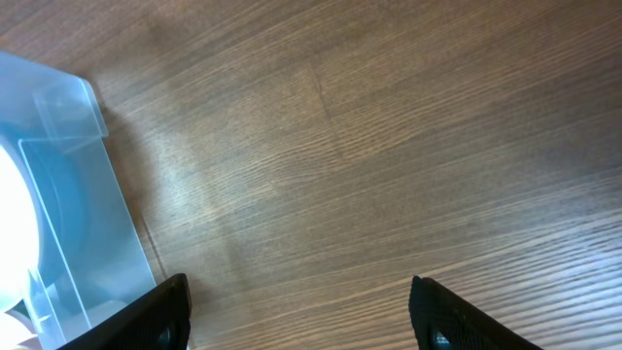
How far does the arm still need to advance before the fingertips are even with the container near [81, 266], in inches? 4.9 in.
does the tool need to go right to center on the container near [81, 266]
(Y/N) N.
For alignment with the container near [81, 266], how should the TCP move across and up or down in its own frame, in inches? 7.2 in to the left, 4.0 in down.
